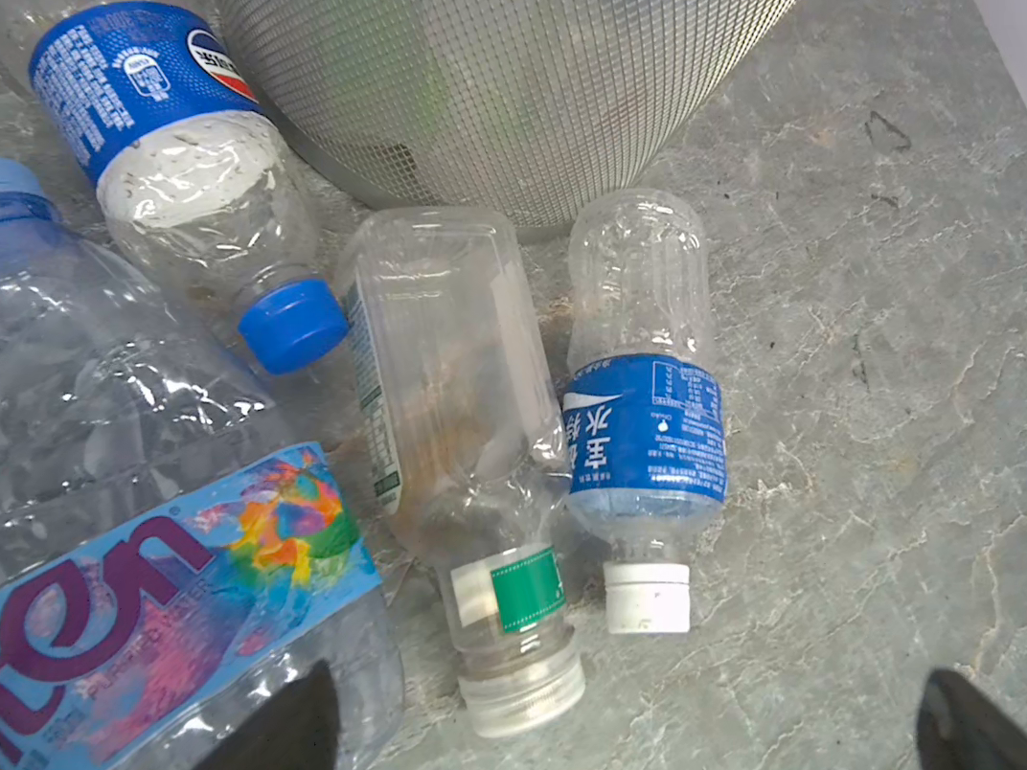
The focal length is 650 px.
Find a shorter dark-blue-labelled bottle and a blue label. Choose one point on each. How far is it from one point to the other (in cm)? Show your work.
Shorter dark-blue-labelled bottle: at (640, 407), depth ≈ 23.1 cm
Blue label: at (129, 67), depth ≈ 19.5 cm
Offset across the image ≈ 18.6 cm
Depth offset = 23.1 - 19.5 = 3.6 cm
Total distance = √(offset across the image² + depth offset²) = √(18.6² + 3.6²) = 18.9 cm
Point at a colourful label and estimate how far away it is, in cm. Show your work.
Position in the image: (142, 622)
Edges: (109, 532), (212, 694)
Size in pixels = √((212 - 109)² + (694 - 532)²) = 192 px
Actual size ≈ 4.6 cm
Depth = focal length × actual size / size in pixels = 650 × 4.6 / 192 = 15.6 cm
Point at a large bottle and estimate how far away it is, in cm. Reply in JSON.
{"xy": [84, 4], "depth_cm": 20.1}
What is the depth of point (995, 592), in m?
0.367
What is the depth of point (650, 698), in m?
0.258
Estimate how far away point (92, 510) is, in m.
0.163
